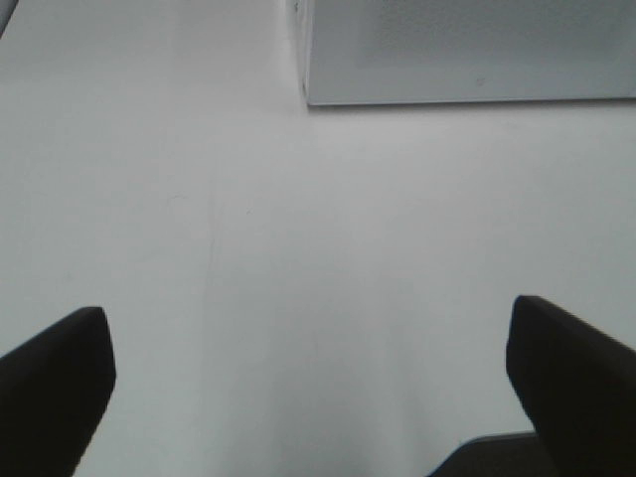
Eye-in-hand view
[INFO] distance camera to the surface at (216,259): 402 mm
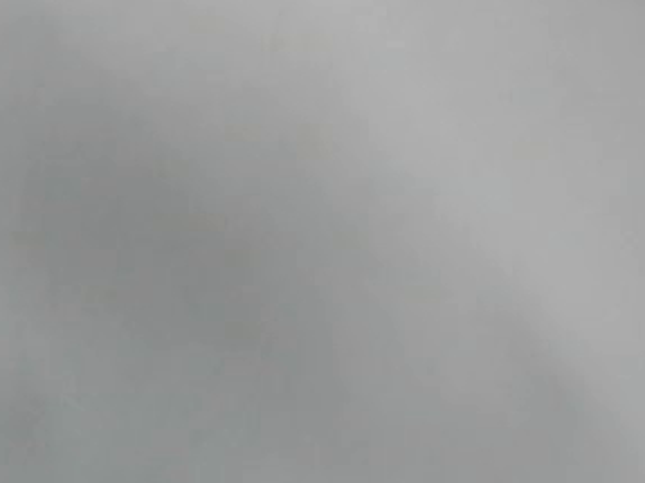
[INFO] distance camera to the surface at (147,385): 224 mm
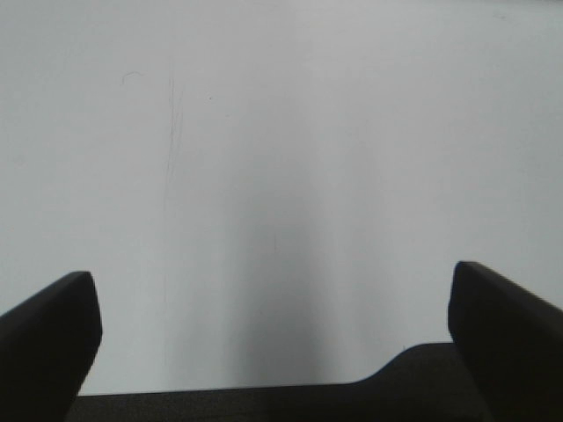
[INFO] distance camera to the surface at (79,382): 110 mm
